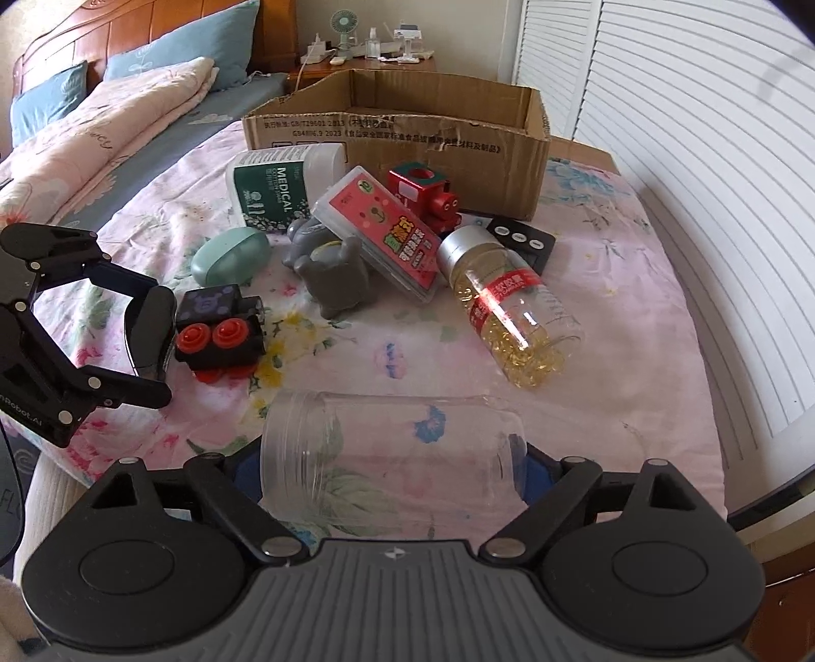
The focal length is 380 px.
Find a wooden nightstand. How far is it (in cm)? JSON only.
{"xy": [315, 72], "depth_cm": 95.2}
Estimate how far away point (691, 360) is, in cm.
20.1
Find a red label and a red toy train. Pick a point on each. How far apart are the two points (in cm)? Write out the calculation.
Red label: at (488, 302), depth ≈ 18.6 cm
Red toy train: at (423, 189), depth ≈ 23.1 cm
Offset in the image plane ≈ 8.5 cm
Depth offset = 23.1 - 18.6 = 4.5 cm
Straight-line distance = √(offset in the image plane² + depth offset²) = √(8.5² + 4.5²) = 9.6 cm
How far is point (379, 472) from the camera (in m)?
0.130
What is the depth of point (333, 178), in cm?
23.7
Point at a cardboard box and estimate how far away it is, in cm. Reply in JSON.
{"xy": [485, 132], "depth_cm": 23.3}
